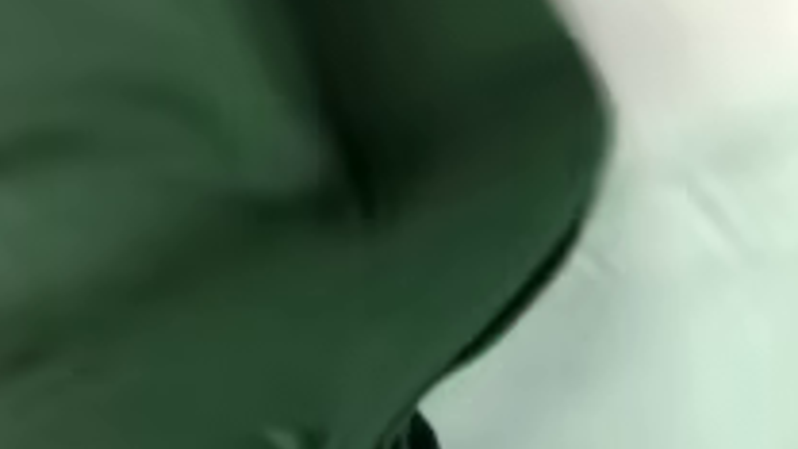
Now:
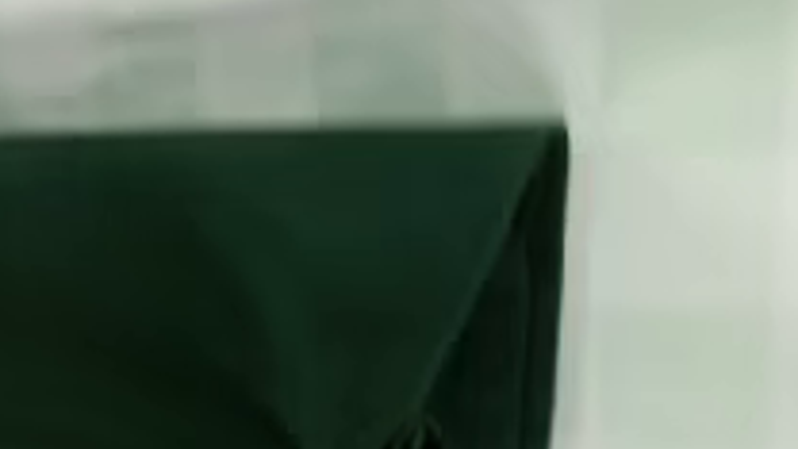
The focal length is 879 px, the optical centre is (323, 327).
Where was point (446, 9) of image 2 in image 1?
out of view
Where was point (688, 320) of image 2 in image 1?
out of view
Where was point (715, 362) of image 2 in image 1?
out of view
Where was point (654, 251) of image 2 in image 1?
out of view
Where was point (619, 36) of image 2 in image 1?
out of view
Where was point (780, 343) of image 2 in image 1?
out of view
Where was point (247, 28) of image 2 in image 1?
out of view
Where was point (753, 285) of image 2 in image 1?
out of view
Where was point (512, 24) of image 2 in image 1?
out of view
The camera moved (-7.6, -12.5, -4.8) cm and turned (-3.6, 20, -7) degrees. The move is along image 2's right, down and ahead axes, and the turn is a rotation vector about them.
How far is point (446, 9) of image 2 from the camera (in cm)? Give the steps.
Match in image 1: out of view, so can't triangulate
Depth by eye ~ 22.9 cm
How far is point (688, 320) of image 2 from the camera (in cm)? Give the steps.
Match in image 1: out of view, so can't triangulate
Depth by eye ~ 22.6 cm
